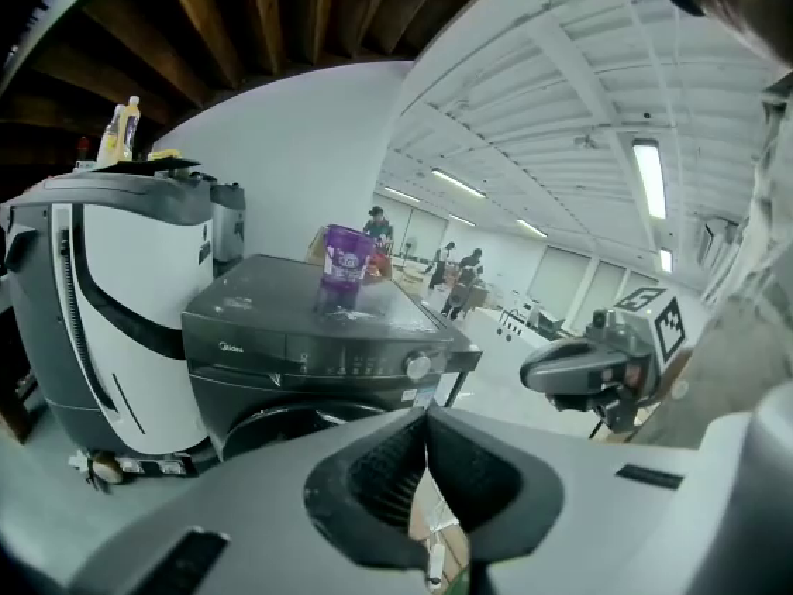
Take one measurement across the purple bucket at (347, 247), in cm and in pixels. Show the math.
True span ~ 13.2 cm
Edge pixels: (326, 253), (365, 266)
Span in pixels = sqrt((365 - 326)**2 + (266 - 253)**2) = 41 px
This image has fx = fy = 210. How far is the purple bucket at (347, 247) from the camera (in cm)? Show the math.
Depth = focal length * true span / span in pixels = 210 * 13.2 / 41 = 67.6 cm
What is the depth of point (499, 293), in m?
5.689
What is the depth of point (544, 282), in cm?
528.8
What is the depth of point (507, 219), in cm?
536.2
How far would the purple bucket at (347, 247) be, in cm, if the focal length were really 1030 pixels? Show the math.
Depth = focal length * true span / span in pixels = 1030 * 13.2 / 41 = 331.6 cm
